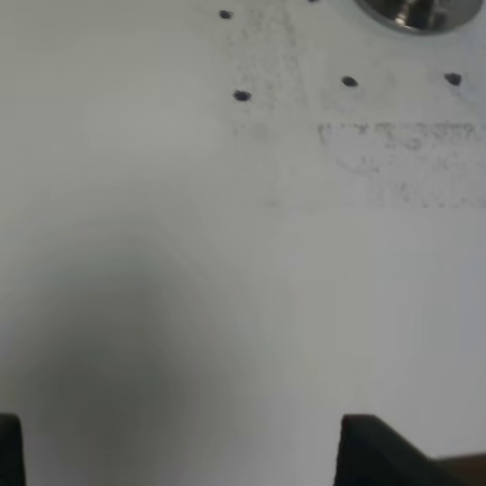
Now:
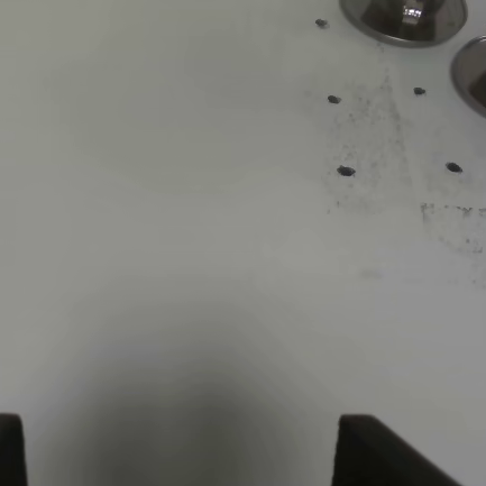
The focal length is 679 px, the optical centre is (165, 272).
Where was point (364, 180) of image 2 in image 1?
[260, 103]
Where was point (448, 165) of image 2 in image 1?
[343, 79]
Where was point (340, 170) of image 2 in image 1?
[236, 94]
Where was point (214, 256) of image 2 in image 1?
[114, 203]
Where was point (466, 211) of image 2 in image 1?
[362, 128]
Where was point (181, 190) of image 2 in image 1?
[72, 132]
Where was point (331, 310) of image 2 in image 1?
[236, 248]
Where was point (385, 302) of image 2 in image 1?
[287, 234]
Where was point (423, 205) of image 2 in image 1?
[320, 126]
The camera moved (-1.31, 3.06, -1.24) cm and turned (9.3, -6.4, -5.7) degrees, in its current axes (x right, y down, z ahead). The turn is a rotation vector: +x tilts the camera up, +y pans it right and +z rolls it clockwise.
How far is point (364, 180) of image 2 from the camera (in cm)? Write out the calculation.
Same point in image 1: (260, 103)
Lens distortion: small
Corrected for the turn = (260, 103) rotated by (-9.3, 6.4, 5.7) degrees = (346, 228)
Disparity in y = 228 - 180 = 48 px
Pixels from centre = 228 - 272 = -44 px
Depth = (focal length * move down - pixels from centre * move ahead) / disparity = (679 * 3.06 - (-44) * (-1.24)) / 48 = (2077.74 - 54.56) / 48 = 2023.18 / 48 = 42.1 cm
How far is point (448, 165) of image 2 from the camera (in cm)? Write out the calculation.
Same point in image 1: (343, 79)
Lens distortion: small
Corrected for the turn = (343, 79) rotated by (-9.3, 6.4, 5.7) degrees = (433, 211)
Disparity in y = 211 - 165 = 46 px
Pixels from centre = 211 - 272 = -61 px
Depth = (focal length * move down - pixels from centre * move ahead) / disparity = (679 * 3.06 - (-61) * (-1.24)) / 46 = (2077.74 - 75.64) / 46 = 2002.1 / 46 = 43.5 cm
